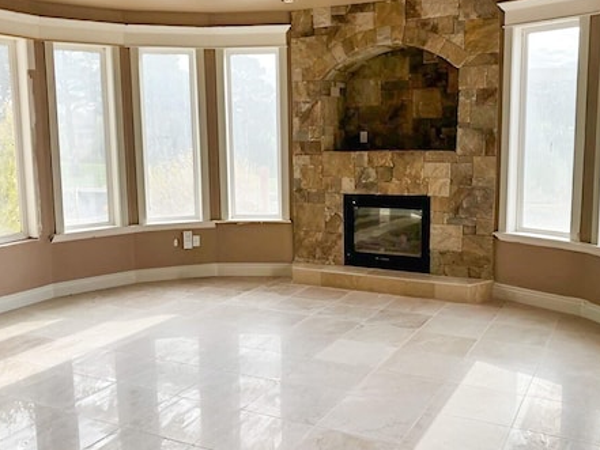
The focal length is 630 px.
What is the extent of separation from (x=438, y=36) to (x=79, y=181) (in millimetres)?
3781

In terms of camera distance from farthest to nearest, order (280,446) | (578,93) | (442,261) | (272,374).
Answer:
(442,261)
(578,93)
(272,374)
(280,446)

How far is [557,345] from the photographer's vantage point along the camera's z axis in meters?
4.66

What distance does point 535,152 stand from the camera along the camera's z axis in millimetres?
5599

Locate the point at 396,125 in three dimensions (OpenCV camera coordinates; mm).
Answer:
(1031, -1062, 6680)

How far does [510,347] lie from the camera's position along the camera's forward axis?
465 centimetres

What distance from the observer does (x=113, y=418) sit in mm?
3550

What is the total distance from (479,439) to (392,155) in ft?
11.4

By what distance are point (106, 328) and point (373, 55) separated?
12.5 feet

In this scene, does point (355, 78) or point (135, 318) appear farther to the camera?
point (355, 78)

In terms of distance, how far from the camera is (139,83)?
6.39 meters

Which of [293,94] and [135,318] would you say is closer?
[135,318]

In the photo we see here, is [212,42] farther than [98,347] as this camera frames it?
Yes

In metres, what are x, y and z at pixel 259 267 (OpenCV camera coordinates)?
(-0.45, 0.47, 6.96)

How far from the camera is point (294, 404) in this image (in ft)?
12.2

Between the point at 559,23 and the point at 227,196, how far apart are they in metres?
3.65

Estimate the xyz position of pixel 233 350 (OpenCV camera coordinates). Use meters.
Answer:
(-0.49, 0.92, 4.64)

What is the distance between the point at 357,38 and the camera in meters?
6.27

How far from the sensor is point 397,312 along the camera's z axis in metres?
5.59

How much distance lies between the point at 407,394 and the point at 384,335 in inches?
44.7

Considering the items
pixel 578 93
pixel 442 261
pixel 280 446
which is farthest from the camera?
pixel 442 261

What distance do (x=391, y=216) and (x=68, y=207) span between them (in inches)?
128

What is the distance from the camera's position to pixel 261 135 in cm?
677
